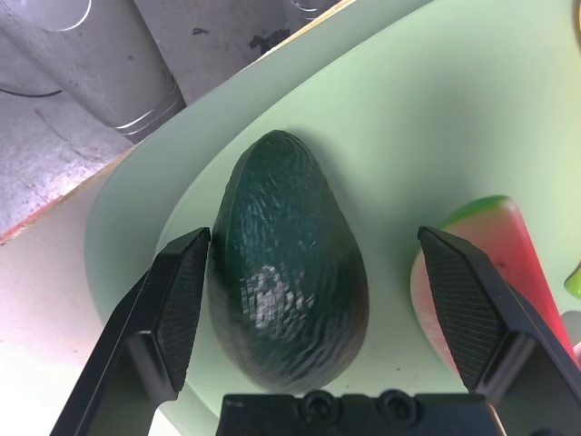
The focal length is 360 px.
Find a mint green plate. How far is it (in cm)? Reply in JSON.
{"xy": [452, 109], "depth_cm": 17.6}
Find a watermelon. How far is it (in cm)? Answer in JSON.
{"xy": [491, 222], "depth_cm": 10.8}
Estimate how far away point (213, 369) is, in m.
0.161
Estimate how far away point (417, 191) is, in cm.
17.6
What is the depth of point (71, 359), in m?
0.149
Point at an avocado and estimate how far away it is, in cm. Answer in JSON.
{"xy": [287, 279], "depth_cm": 11.0}
